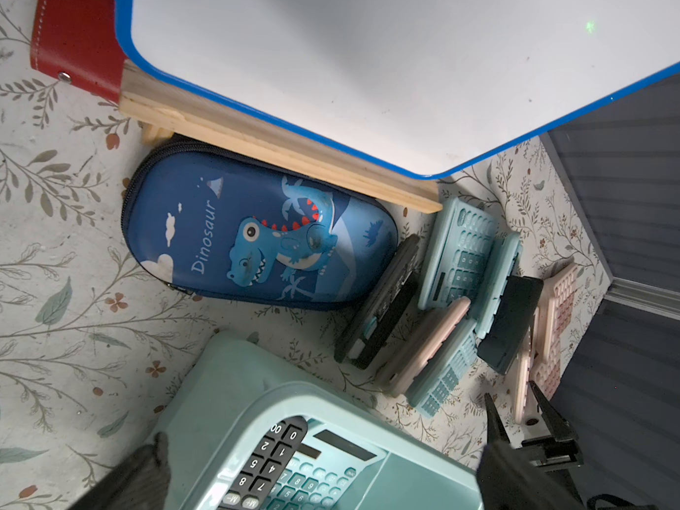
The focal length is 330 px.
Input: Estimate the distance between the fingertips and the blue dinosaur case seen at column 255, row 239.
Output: 17.6 centimetres
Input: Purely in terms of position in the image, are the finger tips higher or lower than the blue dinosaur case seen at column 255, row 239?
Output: lower
